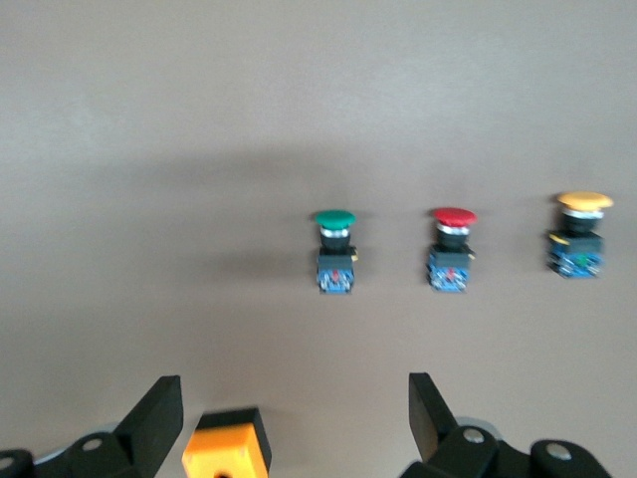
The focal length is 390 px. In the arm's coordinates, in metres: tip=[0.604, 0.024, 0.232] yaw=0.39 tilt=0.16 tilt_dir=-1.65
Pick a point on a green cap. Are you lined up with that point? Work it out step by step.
Green cap: at (334, 219)
Going straight down, the gripper lands at: (323, 245)
Offset right in the image ≈ 0.010 m
Offset up in the image ≈ 0.025 m
Image right, in the arm's axes = (cos(yaw), sin(yaw)) = (cos(0.39), sin(0.39)) = (0.925, 0.380)
Image up, in the arm's axes = (-sin(yaw), cos(yaw)) = (-0.380, 0.925)
Move = offset right * image right + offset up * image up = 0.010 * (0.925, 0.380) + 0.025 * (-0.380, 0.925) = (0.000, 0.027) m
New position = tip + move = (0.604, 0.024) + (0.000, 0.027) = (0.604, 0.051) m
Length of the move = sqrt(0.000^2 + 0.027^2) = 0.027 m
Lined up (within 0.02 m)? 0.027 >= 0.02, so no
